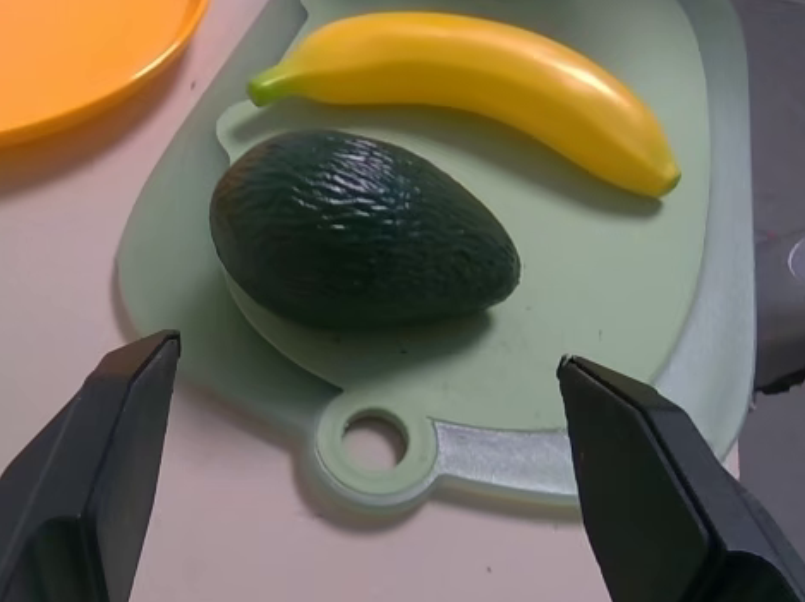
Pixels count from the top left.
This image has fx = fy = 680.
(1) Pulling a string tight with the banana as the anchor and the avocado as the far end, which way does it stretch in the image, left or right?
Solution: left
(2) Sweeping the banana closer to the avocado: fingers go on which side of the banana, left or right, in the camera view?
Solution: right
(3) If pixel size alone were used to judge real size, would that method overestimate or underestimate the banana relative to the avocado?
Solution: underestimate
